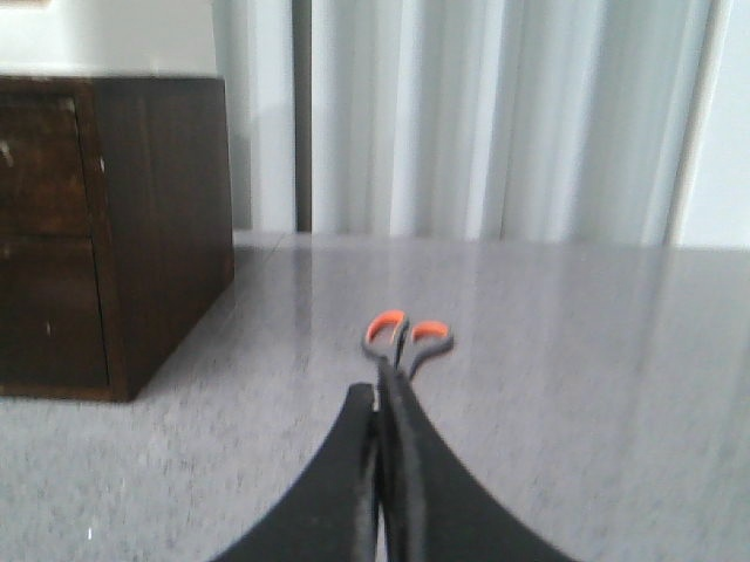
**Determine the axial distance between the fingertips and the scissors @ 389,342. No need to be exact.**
35 cm

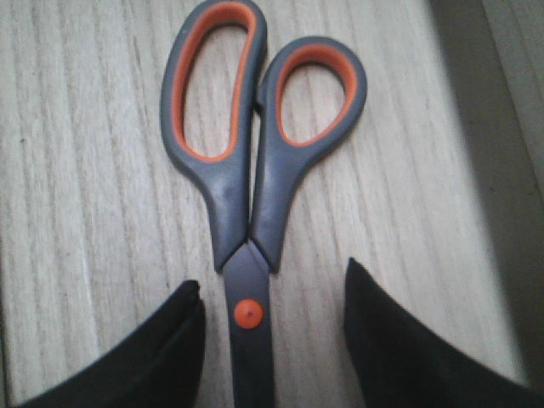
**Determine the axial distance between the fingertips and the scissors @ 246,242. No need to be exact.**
4 cm

